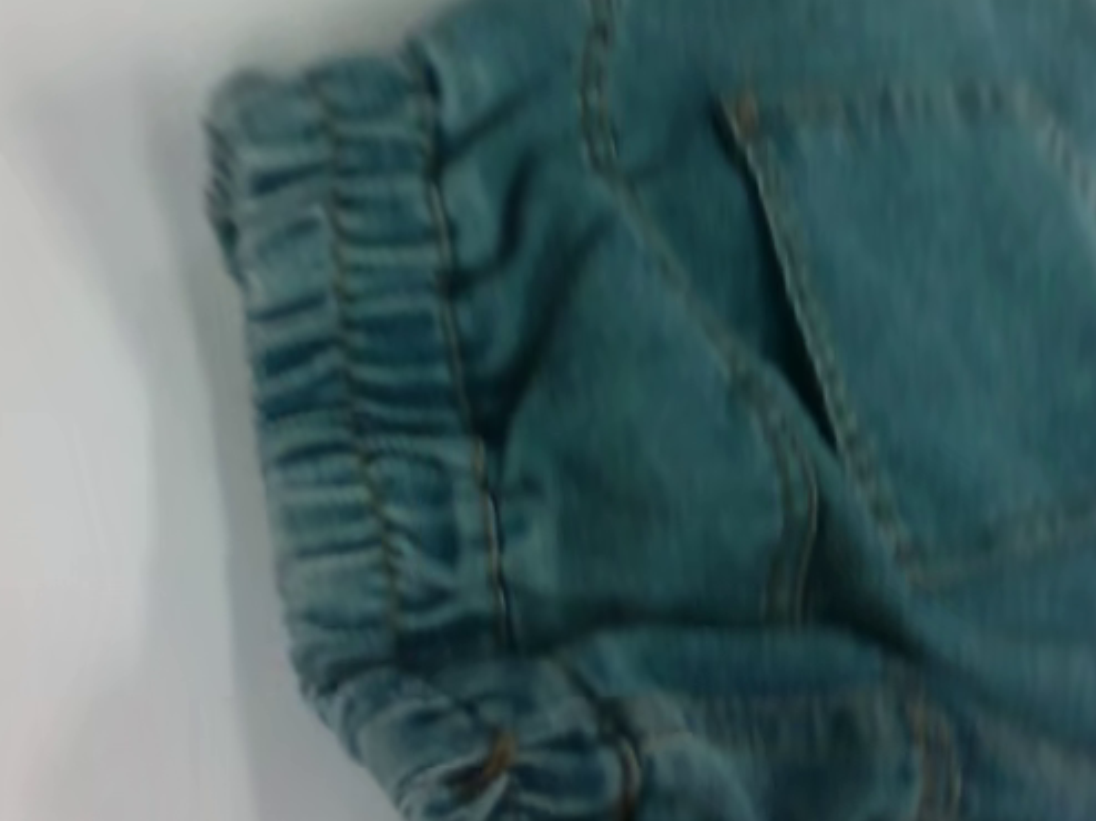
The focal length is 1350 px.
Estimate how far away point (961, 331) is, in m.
0.33
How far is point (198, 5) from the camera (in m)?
0.26
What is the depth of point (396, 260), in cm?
25.3
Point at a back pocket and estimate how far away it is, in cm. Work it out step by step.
Pixel: (981, 305)
Edge pixels: (907, 86), (1060, 541)
Span in the image = √((1060 - 907)² + (541 - 86)²) = 480 px
True span ≈ 12.0 cm
Distance from the camera = focal length × true span / span in the image = 1350 × 12.0 / 480 = 33.8 cm
